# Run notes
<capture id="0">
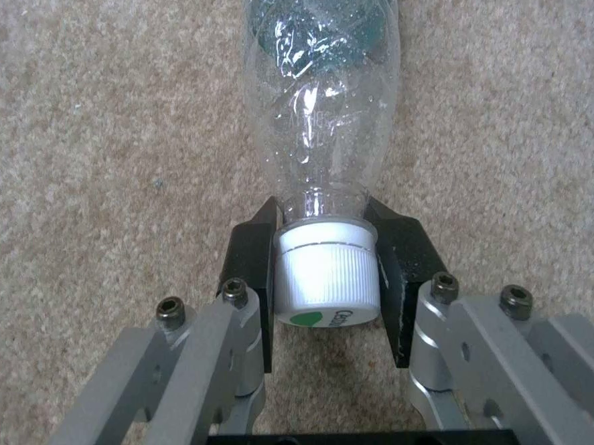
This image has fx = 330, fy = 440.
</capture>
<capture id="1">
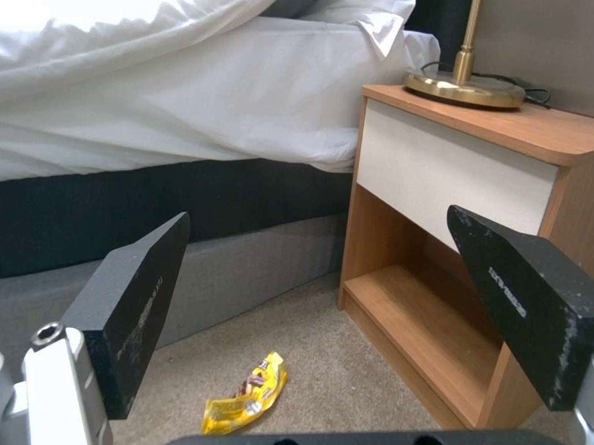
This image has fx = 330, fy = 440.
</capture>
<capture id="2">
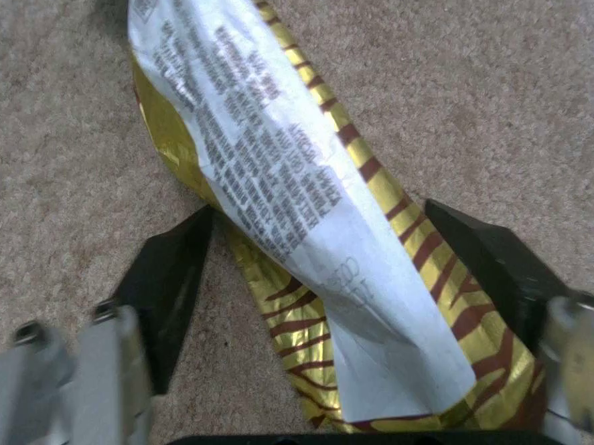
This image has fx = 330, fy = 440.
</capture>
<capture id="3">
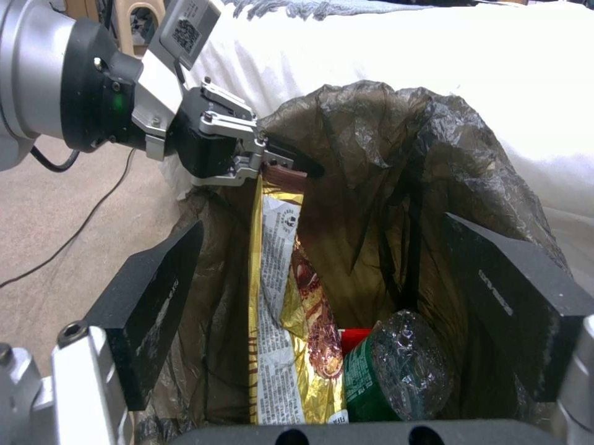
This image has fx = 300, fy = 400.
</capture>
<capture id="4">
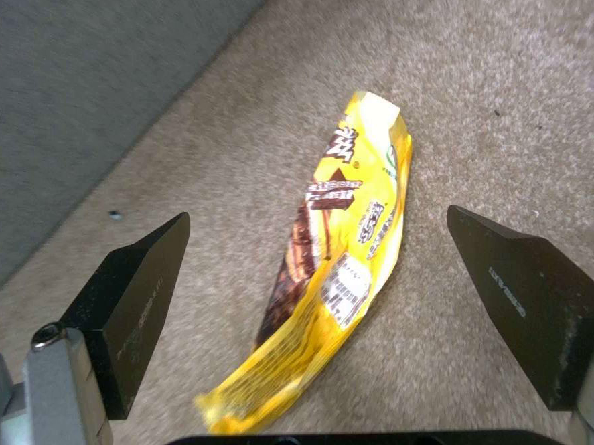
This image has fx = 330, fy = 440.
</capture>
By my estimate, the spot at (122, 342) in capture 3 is 74 mm from the camera.
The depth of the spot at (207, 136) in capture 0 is 158 mm.
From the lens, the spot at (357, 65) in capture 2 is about 143 mm away.
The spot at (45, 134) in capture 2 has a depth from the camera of 139 mm.
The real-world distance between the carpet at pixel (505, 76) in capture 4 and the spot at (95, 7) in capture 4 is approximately 314 mm.
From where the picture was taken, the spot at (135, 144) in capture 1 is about 548 mm away.
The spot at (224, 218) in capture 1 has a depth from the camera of 708 mm.
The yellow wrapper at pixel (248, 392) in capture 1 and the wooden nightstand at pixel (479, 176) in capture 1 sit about 532 mm from each other.
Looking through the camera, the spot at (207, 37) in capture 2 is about 90 mm away.
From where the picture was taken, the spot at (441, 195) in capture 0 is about 147 mm away.
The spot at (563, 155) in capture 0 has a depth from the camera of 149 mm.
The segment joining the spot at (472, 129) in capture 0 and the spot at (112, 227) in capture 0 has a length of 171 mm.
